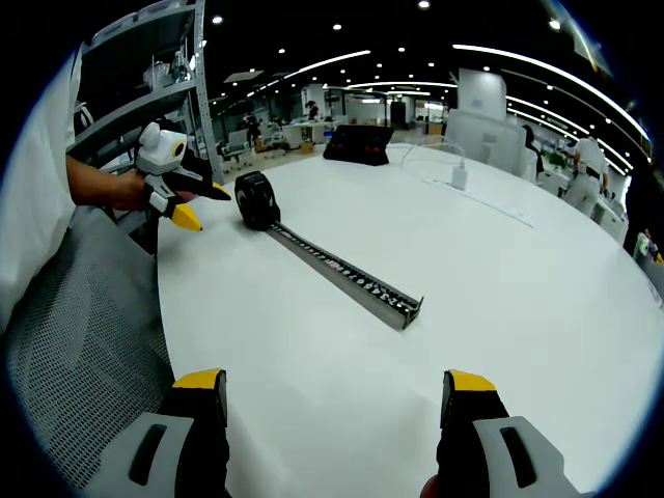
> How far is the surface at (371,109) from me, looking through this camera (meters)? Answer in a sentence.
The camera is separated from the surface at (371,109) by 4.69 m.
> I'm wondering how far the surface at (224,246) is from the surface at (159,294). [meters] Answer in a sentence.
The estimated distance from the surface at (224,246) to the surface at (159,294) is 0.13 m.
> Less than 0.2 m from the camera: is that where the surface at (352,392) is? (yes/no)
Yes
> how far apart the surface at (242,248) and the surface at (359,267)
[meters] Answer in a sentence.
A straight line from the surface at (242,248) to the surface at (359,267) would be 0.17 m long.
